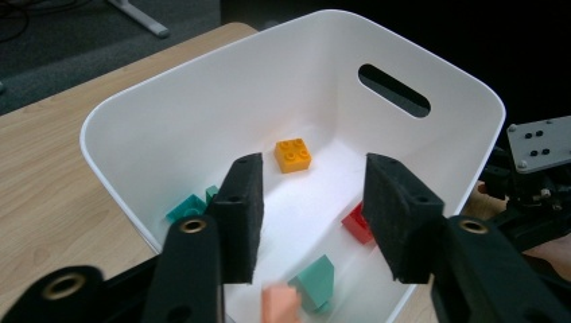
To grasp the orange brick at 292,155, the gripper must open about 0.04 metres.
